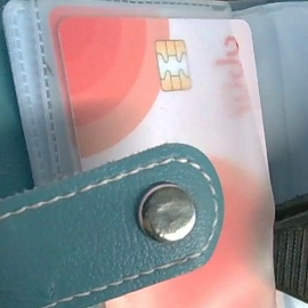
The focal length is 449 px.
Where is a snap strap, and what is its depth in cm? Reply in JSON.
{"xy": [88, 233], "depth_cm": 7.2}
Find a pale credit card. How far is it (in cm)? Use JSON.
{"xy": [132, 63], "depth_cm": 9.4}
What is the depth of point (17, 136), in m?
0.09
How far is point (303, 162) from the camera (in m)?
0.13
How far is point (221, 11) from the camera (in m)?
0.11
